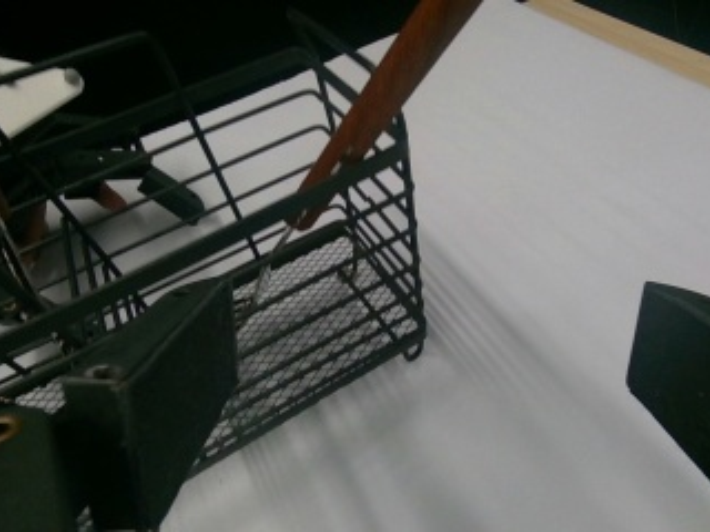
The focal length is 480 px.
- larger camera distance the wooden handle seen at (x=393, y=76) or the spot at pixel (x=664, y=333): wooden handle seen at (x=393, y=76)
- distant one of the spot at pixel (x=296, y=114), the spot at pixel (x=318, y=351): spot at pixel (x=296, y=114)
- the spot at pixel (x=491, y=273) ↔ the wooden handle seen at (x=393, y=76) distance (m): 0.169
